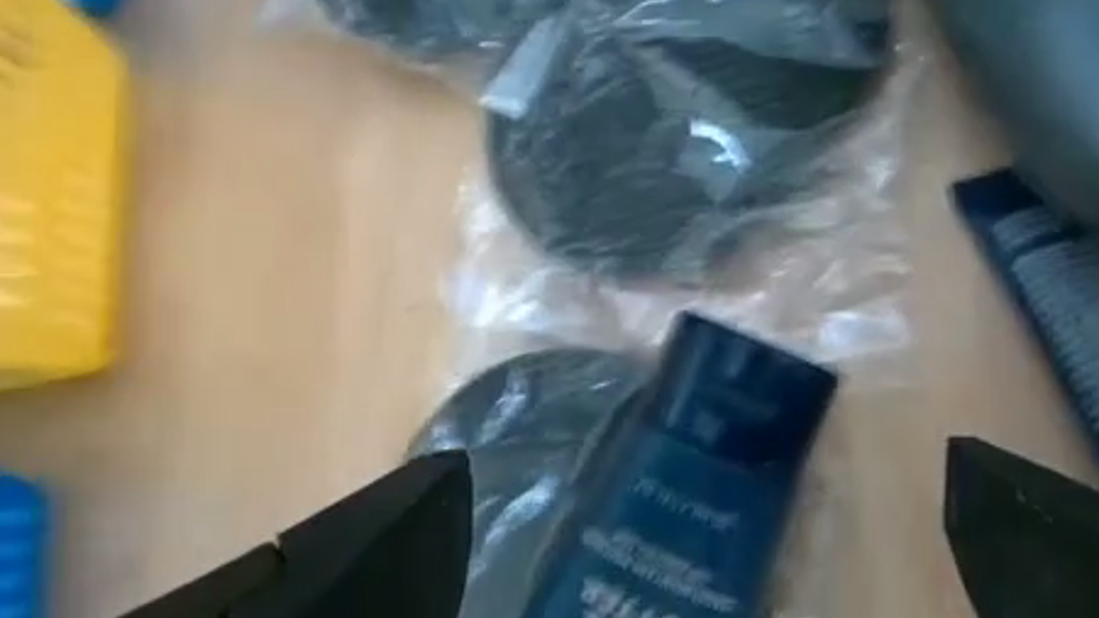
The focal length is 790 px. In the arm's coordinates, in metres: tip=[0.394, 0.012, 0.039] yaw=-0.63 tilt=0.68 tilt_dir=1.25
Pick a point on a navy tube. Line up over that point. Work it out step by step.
Navy tube: at (660, 541)
Where the gripper would land: (726, 487)
Offset right in the image ~ -0.011 m
Offset up in the image ~ -0.008 m
Image right, in the arm's axes = (cos(yaw), sin(yaw)) = (cos(-0.63), sin(-0.63)) = (0.808, -0.589)
Image up, in the arm's axes = (-sin(yaw), cos(yaw)) = (0.589, 0.808)
Move = offset right * image right + offset up * image up = -0.011 * (0.808, -0.589) + (-0.008) * (0.589, 0.808) = (-0.014, 0.000) m
Goal = tip + move = (0.394, 0.012) + (-0.014, 0.000) = (0.380, 0.012) m
Length of the move = sqrt((-0.014)**2 + 0.000**2) = 0.014 m
Lined up already (within 0.02 m)? 0.014 < 0.02, so yes
